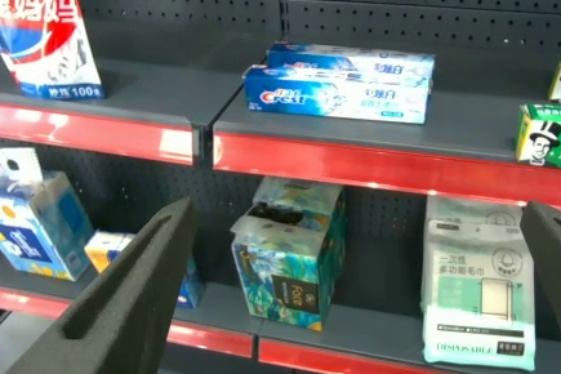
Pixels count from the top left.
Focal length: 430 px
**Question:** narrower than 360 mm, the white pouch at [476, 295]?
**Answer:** Yes

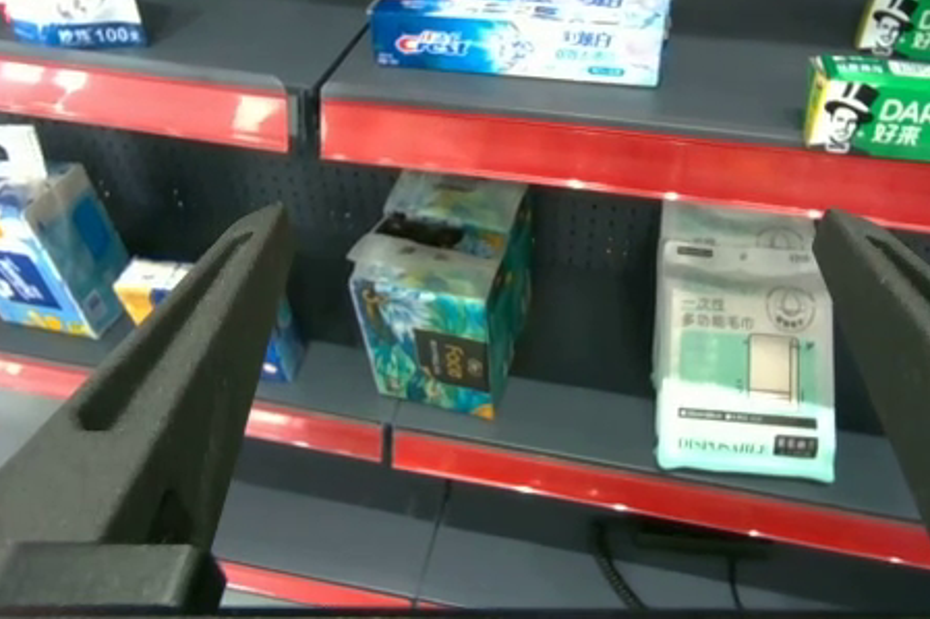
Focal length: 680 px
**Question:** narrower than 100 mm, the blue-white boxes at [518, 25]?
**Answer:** Yes

